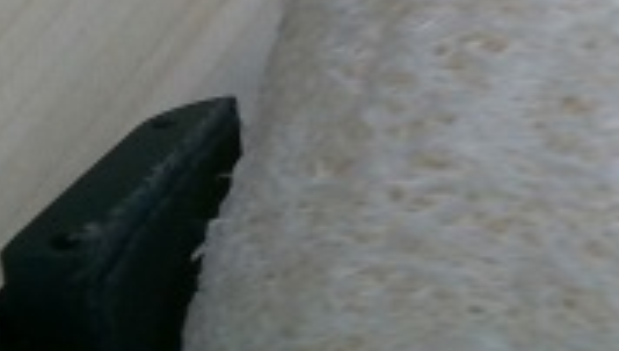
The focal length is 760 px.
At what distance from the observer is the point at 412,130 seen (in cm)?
6.0

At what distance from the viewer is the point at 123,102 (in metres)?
0.132

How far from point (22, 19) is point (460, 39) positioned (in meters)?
0.100

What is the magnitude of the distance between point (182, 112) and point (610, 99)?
0.053 metres

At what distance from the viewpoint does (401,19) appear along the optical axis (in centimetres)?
6.5

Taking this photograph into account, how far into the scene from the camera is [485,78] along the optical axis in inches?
2.36

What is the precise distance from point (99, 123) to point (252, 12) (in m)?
0.031

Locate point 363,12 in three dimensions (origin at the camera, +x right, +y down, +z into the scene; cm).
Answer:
(0.5, -1.5, 6.7)

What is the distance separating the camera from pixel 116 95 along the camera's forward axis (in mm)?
132

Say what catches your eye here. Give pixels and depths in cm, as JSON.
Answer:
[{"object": "loofah sponge", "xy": [547, 199], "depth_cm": 5.6}]

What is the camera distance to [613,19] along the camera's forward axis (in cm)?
5.9

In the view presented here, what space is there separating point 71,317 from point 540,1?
4.7 centimetres

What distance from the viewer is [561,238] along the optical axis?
0.055 metres

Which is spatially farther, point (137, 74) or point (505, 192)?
point (137, 74)

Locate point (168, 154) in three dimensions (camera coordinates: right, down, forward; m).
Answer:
(-0.014, -0.002, 0.084)

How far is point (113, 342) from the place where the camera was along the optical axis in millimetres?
71

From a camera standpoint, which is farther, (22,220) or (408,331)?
(22,220)

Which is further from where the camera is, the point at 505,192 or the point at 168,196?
the point at 168,196
